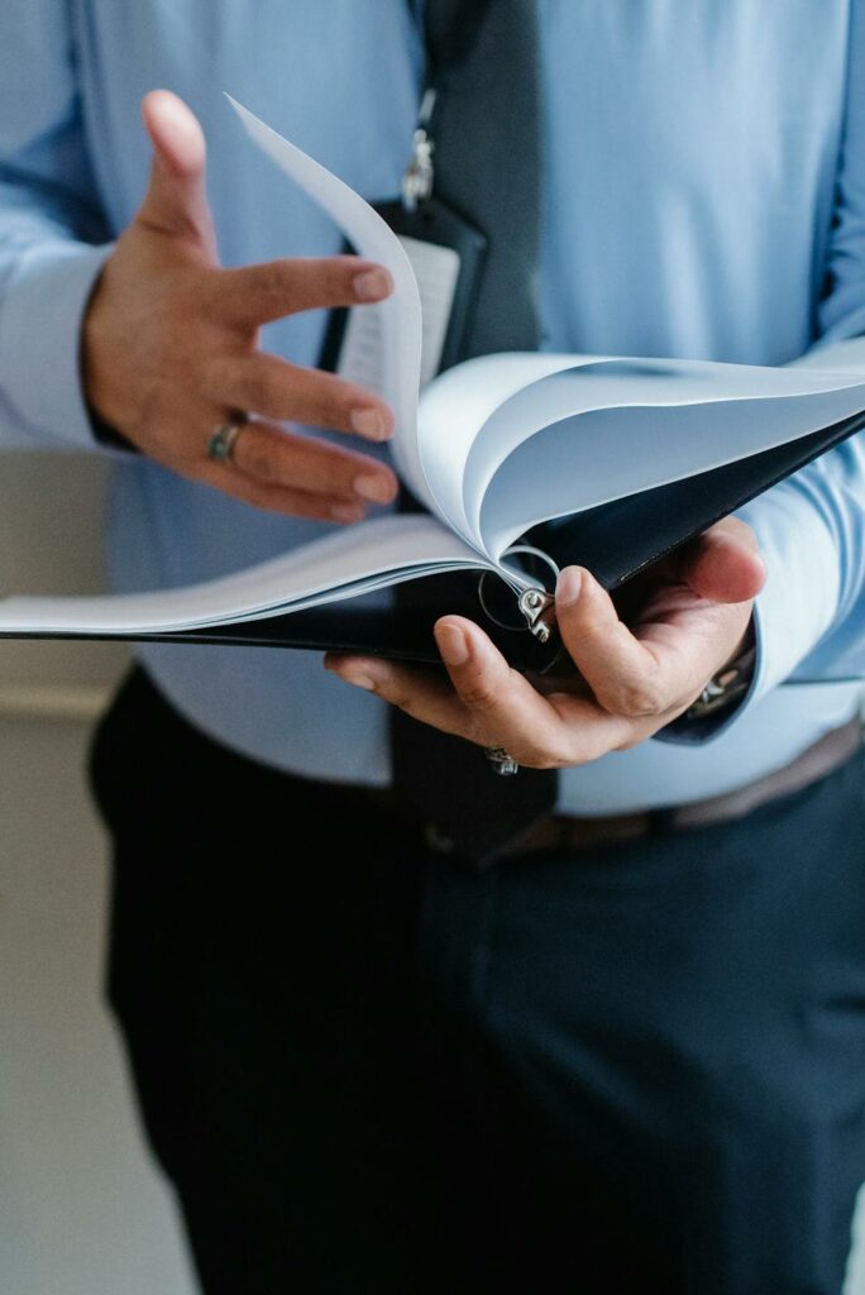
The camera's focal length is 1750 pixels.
**I need the width of the metal binder ring located at (487, 574). [centimetres]**
3.0 cm

**The id badge holder located at (436, 285) and the metal binder ring located at (487, 574): which is further from the camera?**
The id badge holder

**open gripper how much for the id badge holder located at (436, 285)? [centimetres]**
8.2 cm

**How far does the camera sit from the curled page located at (390, 309)? [centimetres]**
63.6 cm

